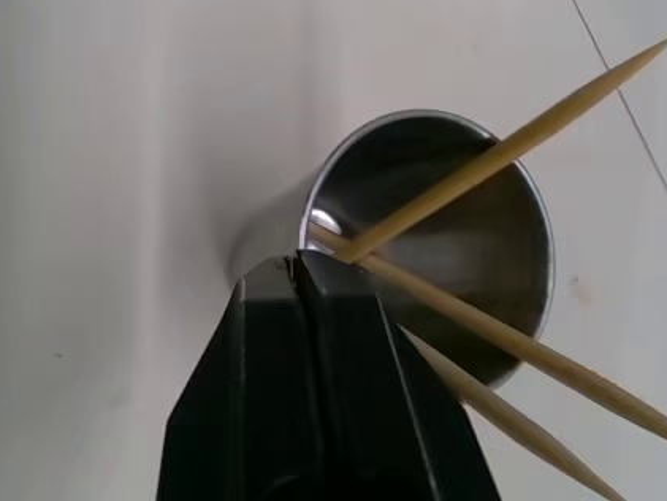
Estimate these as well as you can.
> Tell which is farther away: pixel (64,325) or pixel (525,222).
Pixel (64,325)
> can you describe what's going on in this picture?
a black gripper reaches in from the bottom of the view, over a round metal cup on a pale surface. three pointed wooden sticks lean out of the cup towards the right. the surface has a thin dark line and a few faint marks on it.
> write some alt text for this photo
a black gripper over a metal cup holding pointed wooden sticks, on a pale surface.
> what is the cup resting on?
a whitish surface
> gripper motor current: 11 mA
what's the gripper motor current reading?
the gripper motor current is 11 mA.
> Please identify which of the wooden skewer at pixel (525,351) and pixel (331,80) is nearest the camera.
The wooden skewer at pixel (525,351)
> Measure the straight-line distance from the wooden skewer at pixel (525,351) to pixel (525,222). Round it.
3 cm
